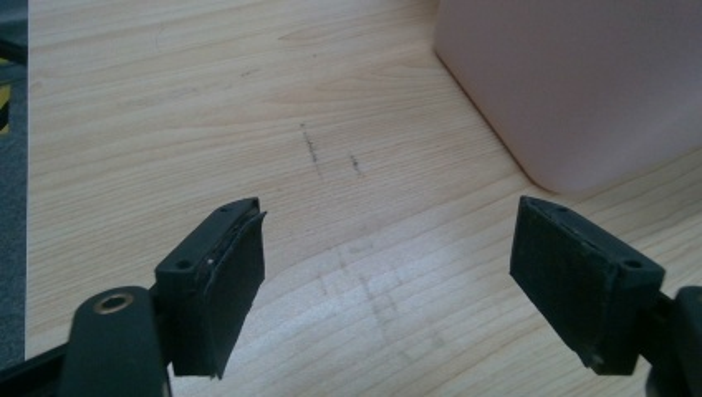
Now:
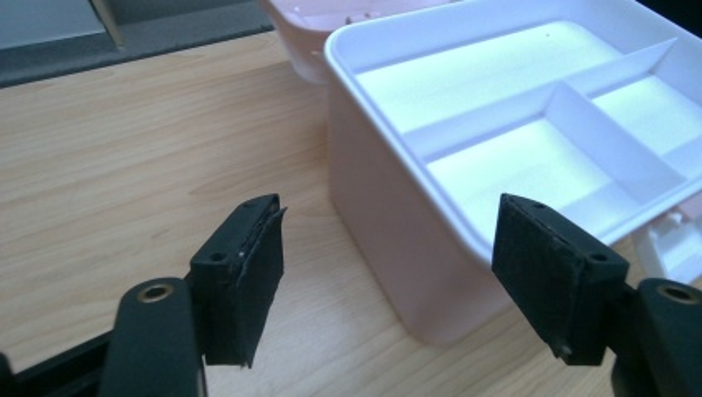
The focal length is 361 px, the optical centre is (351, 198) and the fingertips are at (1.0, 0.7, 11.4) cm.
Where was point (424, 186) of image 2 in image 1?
out of view
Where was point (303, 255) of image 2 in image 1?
[405, 102]
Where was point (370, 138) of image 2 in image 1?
out of view
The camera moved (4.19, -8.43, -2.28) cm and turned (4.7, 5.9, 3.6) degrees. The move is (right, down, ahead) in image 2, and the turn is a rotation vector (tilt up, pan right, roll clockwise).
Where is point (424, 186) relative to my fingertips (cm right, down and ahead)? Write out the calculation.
Same point in image 1: out of view, so can't triangulate
Depth by eye: about 14.0 cm
Right of the camera = (x - centre x) * depth / focal length = (424 - 351) * 14.0 / 361 = 2.8 cm
Down from the camera = (y - centre y) * depth / focal length = (186 - 198) * 14.0 / 361 = -0.5 cm
From the fingertips = (right, down, depth) - fingertips = (2.8, -0.5, 14.0) - (1.0, 0.7, 11.4) = (1.8, -1.2, 2.6) cm
Would closing now pinch that exact spot? no
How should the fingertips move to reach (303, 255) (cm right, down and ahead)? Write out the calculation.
Same point in image 1: (405, 102)
Lens distortion: small
Corrected for the turn = (405, 102) rotated by (-4.7, -5.9, -3.6) degrees = (362, 132)
Shift in y = 132 - 255 = -123 px
Pixels from centre = 132 - 198 = -66 px
Depth = (focal length * move down - pixels from centre * move ahead) / shift = (361 * (-8.43) - (-66) * (-2.28)) / (-123) = (-3043.23 - 150.48) / (-123) = -3193.71 / (-123) = 26.0 cm
Right of the camera = (x - centre x) * depth / focal length = (303 - 351) * 26.0 / 361 = -3.5 cm
Down from the camera = (y - centre y) * depth / focal length = (255 - 198) * 26.0 / 361 = 4.1 cm
From the fingertips = (right, down, depth) - fingertips = (-3.5, 4.1, 26.0) - (1.0, 0.7, 11.4) = (-4.5, 3.4, 14.6) cm
Would closing now pinch that exact spot? no
